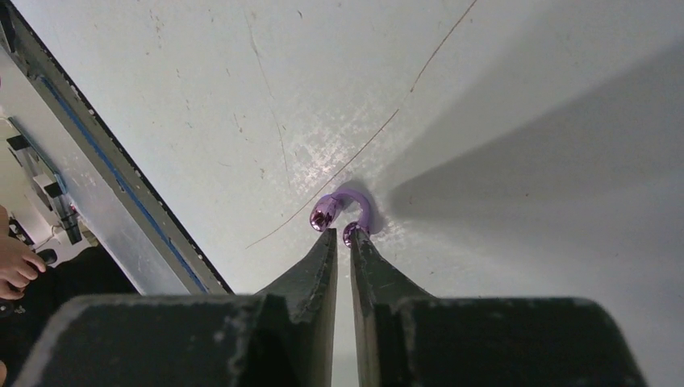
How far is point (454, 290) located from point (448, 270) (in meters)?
0.011

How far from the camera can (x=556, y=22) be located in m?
0.081

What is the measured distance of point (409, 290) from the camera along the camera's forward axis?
0.266ft

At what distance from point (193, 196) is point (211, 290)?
0.462 ft

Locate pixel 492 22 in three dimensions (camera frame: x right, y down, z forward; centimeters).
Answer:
(3.8, -4.5, 8.9)

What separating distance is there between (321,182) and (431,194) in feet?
0.192

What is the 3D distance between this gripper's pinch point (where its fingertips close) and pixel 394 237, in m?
0.023

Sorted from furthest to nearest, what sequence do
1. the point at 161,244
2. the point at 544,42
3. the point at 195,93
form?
the point at 161,244 > the point at 195,93 > the point at 544,42

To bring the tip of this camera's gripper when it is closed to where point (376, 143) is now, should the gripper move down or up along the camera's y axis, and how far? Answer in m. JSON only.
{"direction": "up", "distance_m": 0.037}

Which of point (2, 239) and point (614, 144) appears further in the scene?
point (2, 239)

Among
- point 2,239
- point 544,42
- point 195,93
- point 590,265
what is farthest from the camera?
point 2,239

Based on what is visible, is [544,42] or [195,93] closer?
[544,42]

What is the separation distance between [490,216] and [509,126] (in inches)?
1.29

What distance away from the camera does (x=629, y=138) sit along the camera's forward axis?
0.083 meters

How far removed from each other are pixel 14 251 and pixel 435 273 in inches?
38.20

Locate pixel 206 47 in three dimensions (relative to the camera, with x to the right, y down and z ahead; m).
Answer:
(-0.069, -0.074, 0.172)

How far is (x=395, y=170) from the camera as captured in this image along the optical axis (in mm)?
135

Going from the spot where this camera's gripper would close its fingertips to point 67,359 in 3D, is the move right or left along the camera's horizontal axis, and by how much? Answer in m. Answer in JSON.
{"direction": "left", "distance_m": 0.024}

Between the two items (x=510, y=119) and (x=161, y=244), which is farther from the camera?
(x=161, y=244)

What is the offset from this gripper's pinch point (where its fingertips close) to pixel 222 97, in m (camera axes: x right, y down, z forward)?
(-0.065, -0.069, 0.035)

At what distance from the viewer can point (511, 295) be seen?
0.422 feet

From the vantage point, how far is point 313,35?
0.418ft

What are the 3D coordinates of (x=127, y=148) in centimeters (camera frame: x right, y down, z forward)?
(-20.9, -4.4, 33.0)

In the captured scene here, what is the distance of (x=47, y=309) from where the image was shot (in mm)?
842

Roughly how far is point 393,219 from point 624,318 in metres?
0.083

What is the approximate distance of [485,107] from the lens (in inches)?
3.98

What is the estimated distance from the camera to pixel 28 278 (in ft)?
2.529
